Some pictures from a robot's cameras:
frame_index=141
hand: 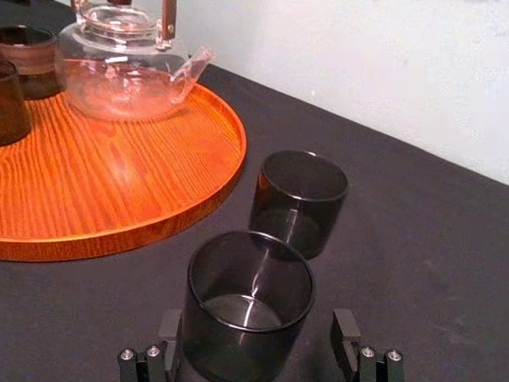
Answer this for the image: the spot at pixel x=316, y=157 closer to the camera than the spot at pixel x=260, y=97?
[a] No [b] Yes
[b] Yes
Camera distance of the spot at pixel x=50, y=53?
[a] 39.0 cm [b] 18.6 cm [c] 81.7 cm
[a] 39.0 cm
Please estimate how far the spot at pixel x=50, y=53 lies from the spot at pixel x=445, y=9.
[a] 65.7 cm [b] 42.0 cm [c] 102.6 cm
[b] 42.0 cm
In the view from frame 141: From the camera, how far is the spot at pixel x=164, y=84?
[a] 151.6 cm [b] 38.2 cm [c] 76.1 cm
[b] 38.2 cm
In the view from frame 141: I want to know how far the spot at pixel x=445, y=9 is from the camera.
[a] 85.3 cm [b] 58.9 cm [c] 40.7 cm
[c] 40.7 cm
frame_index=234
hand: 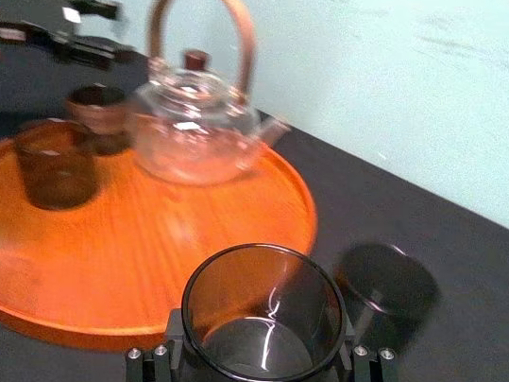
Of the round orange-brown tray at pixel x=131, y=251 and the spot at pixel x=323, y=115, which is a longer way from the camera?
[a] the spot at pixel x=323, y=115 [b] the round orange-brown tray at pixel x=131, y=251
[a] the spot at pixel x=323, y=115
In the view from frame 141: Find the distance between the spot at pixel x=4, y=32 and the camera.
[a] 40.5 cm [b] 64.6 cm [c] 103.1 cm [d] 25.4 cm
[a] 40.5 cm
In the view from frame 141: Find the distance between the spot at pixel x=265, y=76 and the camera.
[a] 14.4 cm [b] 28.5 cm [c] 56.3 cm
[c] 56.3 cm
